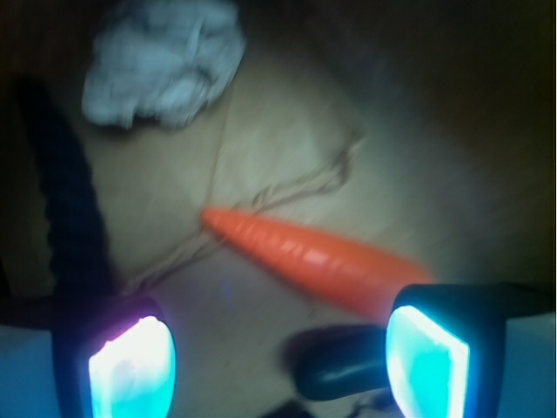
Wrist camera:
[request] Tell me the distance from the camera to the orange toy carrot located at x=313, y=256. Give it in cm. Leave out the unit.
[reply] 10.4
[request] What's the camera depth reading for the crumpled white cloth located at x=166, y=57 in cm? Leave out the unit.
[reply] 9.6
[request] what is distance of the dark green toy cucumber located at x=339, y=360 to the camera
Give it in cm. Leave out the unit.
[reply] 10.6
[request] Estimate how far from the lens the point at x=258, y=220 is. Give it in cm. Leave out the unit.
[reply] 10.6
[request] Does the point at x=378, y=289 sit beyond the 7.3 cm mark from the camera?
[reply] yes
